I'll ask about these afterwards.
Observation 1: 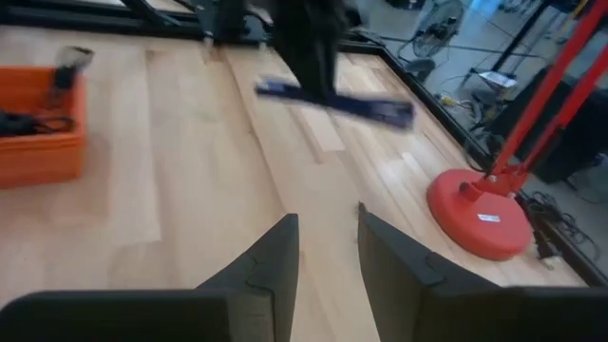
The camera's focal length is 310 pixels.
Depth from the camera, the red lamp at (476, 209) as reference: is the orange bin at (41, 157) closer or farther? closer
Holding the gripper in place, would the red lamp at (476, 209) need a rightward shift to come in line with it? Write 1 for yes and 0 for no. 0
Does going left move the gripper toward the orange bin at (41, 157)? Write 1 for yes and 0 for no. 1
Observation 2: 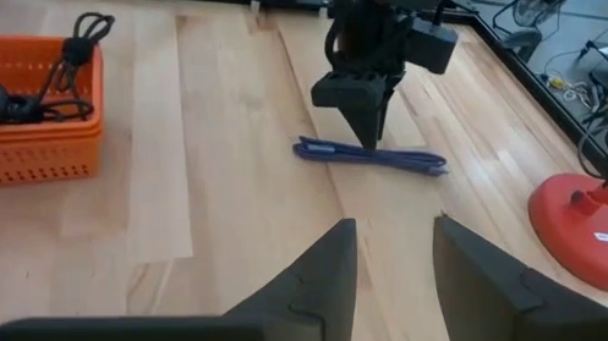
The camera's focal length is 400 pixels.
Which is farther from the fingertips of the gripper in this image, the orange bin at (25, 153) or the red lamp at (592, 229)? the red lamp
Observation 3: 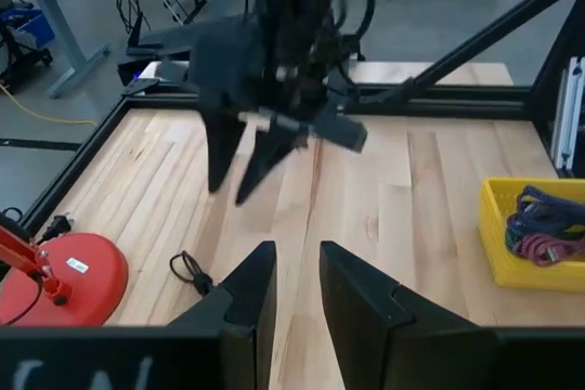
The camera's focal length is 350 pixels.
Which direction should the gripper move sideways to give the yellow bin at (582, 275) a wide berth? left
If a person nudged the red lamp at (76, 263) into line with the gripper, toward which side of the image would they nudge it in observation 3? right
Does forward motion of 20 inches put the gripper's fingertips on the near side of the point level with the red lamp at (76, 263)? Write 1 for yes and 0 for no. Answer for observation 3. 0
